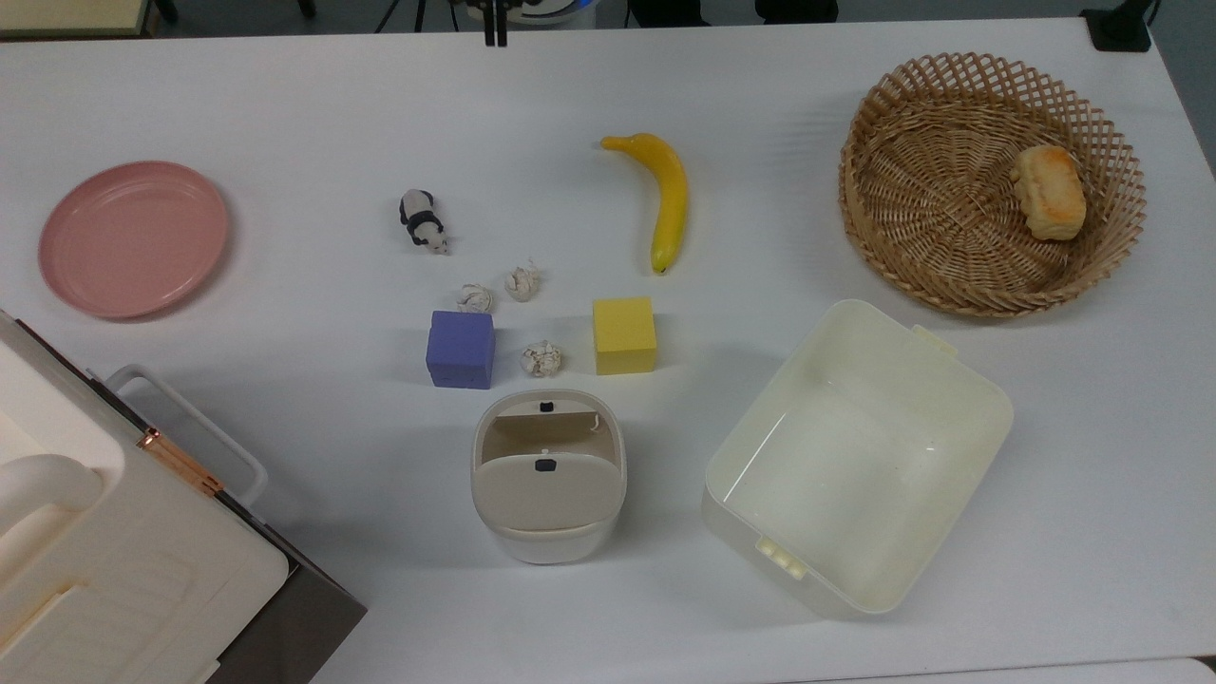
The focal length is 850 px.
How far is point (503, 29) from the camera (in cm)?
63.8
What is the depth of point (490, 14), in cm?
62.3
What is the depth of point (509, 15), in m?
0.631
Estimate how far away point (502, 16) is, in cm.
62.5
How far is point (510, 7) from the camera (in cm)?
61.7
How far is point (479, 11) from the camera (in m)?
0.625
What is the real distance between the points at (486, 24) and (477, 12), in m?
0.010
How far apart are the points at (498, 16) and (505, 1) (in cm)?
1.6
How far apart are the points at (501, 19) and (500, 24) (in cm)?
0.5
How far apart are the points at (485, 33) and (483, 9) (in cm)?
1.9
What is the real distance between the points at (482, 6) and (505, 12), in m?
0.022
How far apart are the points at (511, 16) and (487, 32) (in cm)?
2.2
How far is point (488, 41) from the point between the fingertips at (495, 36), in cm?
1.3
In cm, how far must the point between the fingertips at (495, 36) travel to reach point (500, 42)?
1.3
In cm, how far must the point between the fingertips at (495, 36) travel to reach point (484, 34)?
1.3
